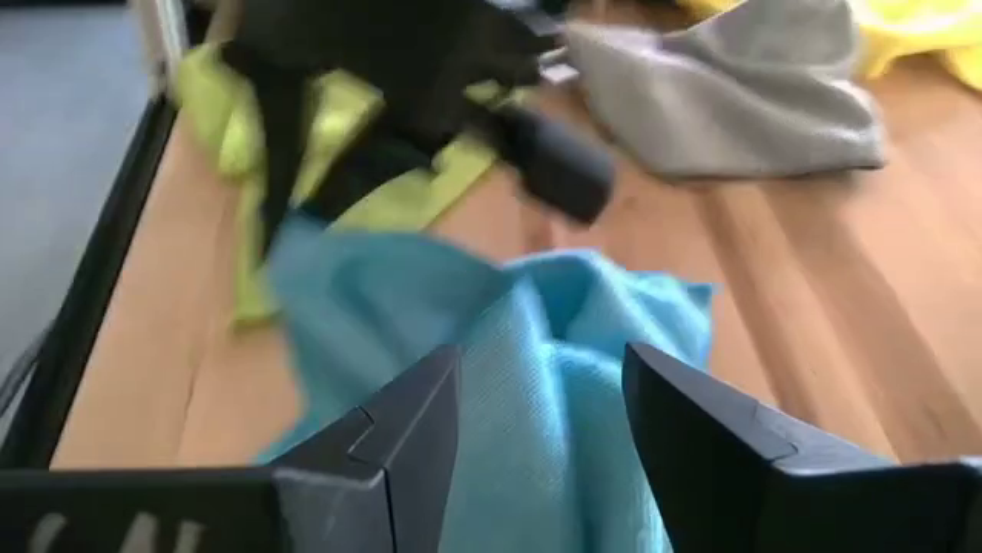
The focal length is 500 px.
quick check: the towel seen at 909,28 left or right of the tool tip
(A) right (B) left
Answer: (A)
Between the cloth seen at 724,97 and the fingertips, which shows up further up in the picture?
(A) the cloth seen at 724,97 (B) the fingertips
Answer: (A)
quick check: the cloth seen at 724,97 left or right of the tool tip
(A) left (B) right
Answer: (B)
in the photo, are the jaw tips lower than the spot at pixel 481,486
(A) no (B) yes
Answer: (A)
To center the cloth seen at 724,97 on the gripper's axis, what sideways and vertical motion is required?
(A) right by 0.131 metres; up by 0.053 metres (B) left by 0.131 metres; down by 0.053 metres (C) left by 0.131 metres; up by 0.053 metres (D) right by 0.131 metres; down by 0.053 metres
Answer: (A)
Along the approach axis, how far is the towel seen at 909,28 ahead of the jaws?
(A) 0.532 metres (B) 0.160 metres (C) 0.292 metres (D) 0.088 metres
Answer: (C)
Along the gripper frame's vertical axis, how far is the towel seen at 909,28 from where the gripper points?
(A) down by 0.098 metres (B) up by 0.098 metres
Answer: (B)
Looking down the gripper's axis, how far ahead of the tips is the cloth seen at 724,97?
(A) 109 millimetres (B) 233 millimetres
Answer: (B)
